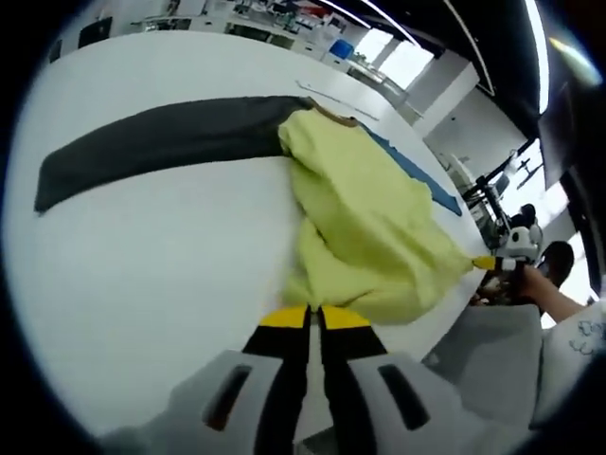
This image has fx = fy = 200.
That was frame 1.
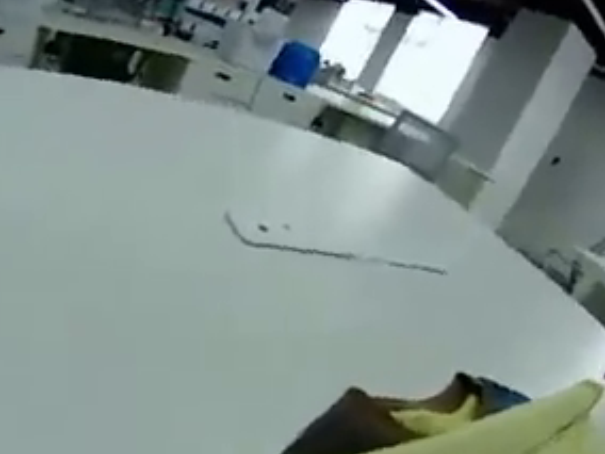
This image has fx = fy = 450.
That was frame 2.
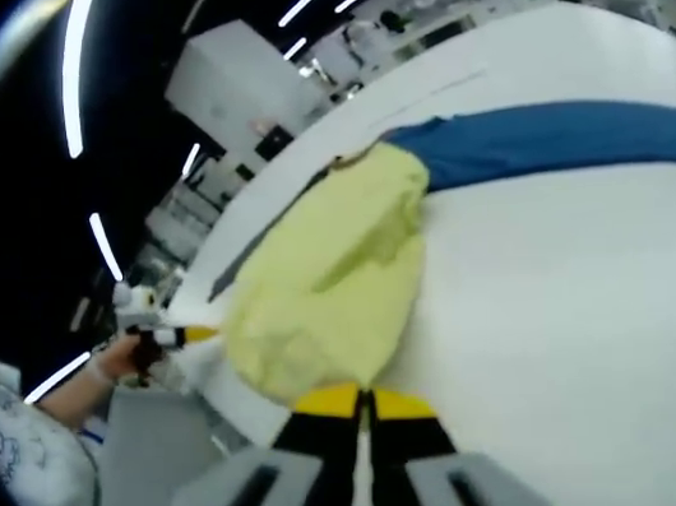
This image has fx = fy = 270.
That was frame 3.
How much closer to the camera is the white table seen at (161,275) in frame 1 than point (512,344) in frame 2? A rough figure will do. 0.33 m
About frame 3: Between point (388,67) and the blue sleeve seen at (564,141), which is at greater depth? point (388,67)
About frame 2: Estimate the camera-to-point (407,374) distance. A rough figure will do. about 0.30 m
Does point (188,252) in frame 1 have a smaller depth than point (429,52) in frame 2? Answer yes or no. yes
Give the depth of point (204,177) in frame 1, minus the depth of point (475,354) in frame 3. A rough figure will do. 0.04 m
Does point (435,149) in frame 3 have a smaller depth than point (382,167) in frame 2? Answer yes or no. yes
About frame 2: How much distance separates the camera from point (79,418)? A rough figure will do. about 0.17 m
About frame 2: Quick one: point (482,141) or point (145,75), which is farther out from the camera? point (482,141)
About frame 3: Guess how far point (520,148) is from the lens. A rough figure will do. about 0.18 m
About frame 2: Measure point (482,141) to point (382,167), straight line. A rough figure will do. about 3.79 m
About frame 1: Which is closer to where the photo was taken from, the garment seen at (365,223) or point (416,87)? the garment seen at (365,223)
